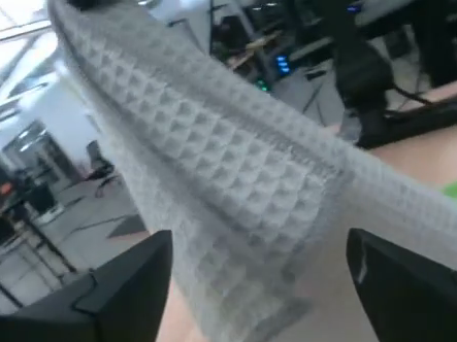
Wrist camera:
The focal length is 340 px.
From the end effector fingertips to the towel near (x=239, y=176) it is 28 millimeters.
